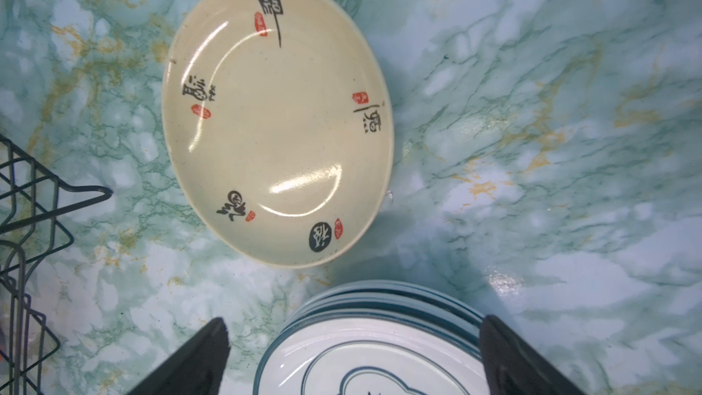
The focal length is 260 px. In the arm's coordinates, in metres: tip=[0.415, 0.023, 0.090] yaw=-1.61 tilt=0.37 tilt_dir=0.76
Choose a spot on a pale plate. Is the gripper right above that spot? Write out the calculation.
Pale plate: at (279, 119)
Where the gripper would land: (381, 240)
Gap right in the image ≈ -0.066 m
Gap up in the image ≈ 0.071 m
Image right, in the arm's axes = (cos(yaw), sin(yaw)) = (cos(-1.61), sin(-1.61)) = (-0.039, -0.999)
Image up, in the arm's axes = (-sin(yaw), cos(yaw)) = (0.999, -0.039)
Move = gap right × image right + gap up × image up = -0.066 × (-0.039, -0.999) + 0.071 × (0.999, -0.039) = (0.074, 0.063) m
Goal = tip + move = (0.415, 0.023) + (0.074, 0.063) = (0.489, 0.086) m
Length of the move = √(0.074² + 0.063²) = 0.097 m
Lined up (within 0.02 m)? 0.097 ≥ 0.02, so no
